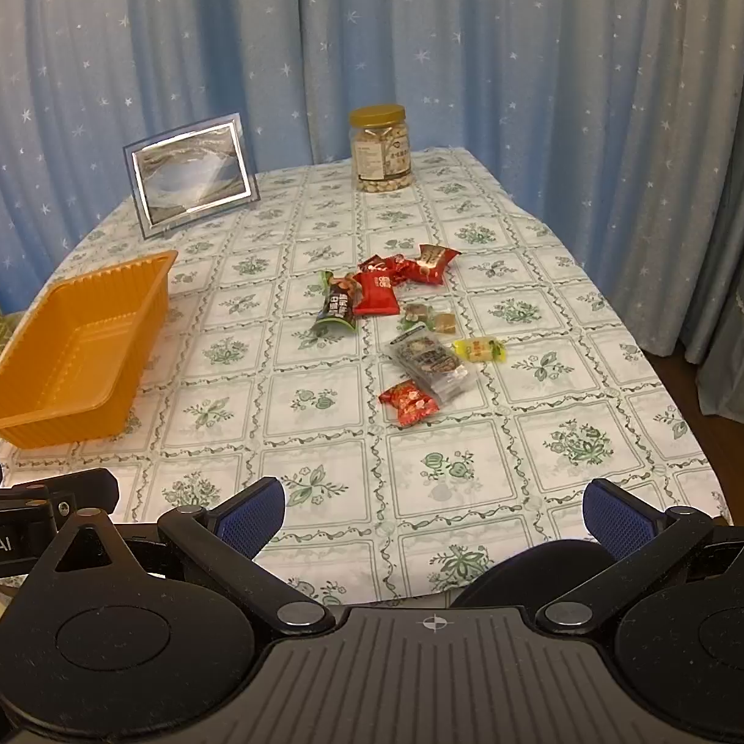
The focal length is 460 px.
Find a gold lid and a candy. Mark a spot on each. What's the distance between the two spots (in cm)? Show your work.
Gold lid: at (375, 116), depth ≈ 65.5 cm
Candy: at (412, 403), depth ≈ 36.0 cm
Offset in the image plane ≈ 44.7 cm
Depth offset = 65.5 − 36.0 = 29.5 cm
Distance = √(offset in the image plane² + depth offset²) = √(44.7² + 29.5²) = 53.6 cm
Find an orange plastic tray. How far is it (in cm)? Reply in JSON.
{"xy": [66, 378], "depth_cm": 41.7}
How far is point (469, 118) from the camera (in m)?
0.926
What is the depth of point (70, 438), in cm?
33.8
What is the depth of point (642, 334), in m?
1.491
